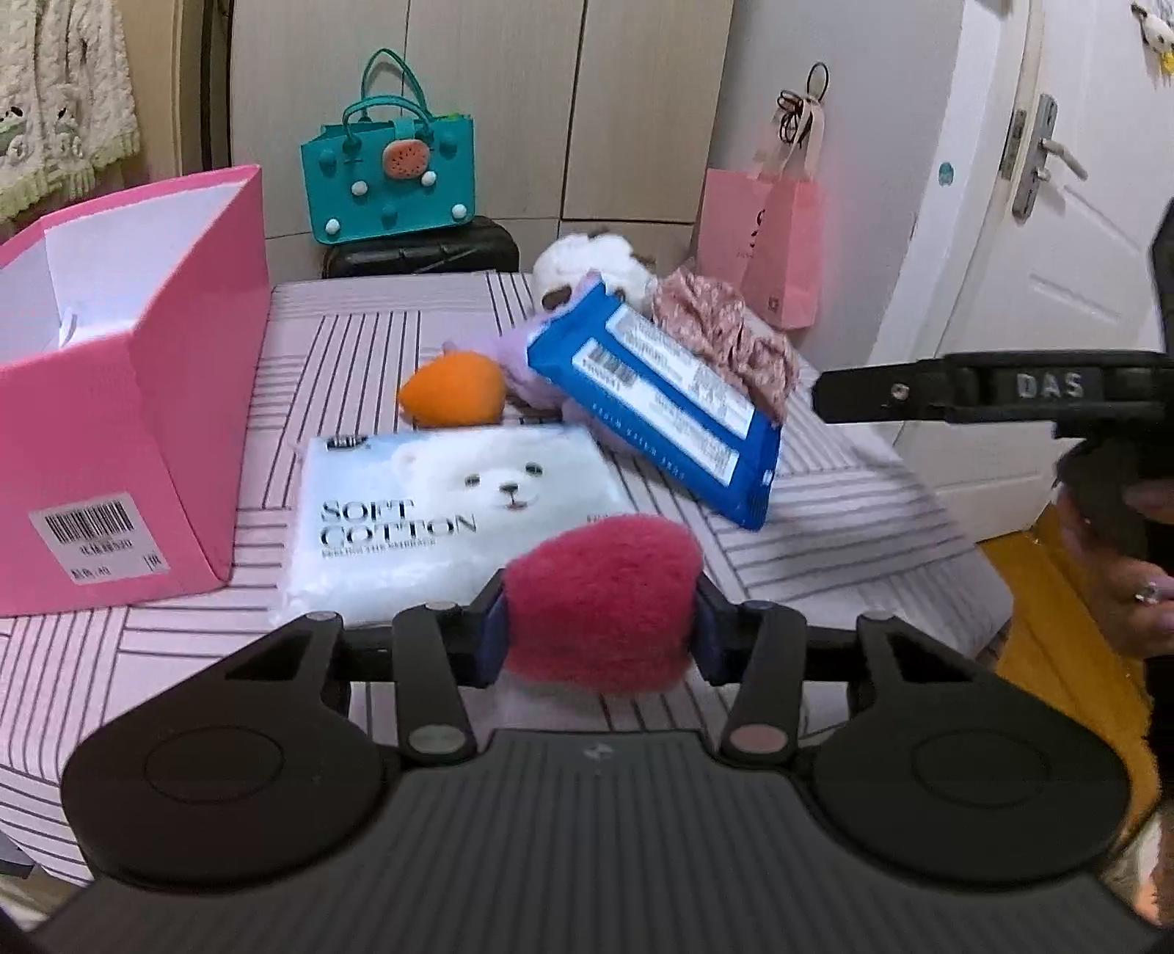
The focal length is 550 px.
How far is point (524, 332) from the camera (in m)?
0.287
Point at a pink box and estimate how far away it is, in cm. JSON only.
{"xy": [124, 448], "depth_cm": 11.9}
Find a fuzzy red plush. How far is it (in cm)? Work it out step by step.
Position in the image: (601, 604)
Opposite edges: (505, 595), (693, 608)
Size in pixels = √((693 - 505)² + (608 - 595)²) = 188 px
Actual size ≈ 4.6 cm
Distance = focal length × actual size / size in pixels = 550 × 4.6 / 188 = 13.5 cm
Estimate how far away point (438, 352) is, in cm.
33.0
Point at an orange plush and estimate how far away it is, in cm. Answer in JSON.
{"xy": [458, 389], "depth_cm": 24.9}
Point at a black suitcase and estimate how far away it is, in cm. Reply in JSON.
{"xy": [478, 246], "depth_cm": 91.5}
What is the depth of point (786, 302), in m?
0.873
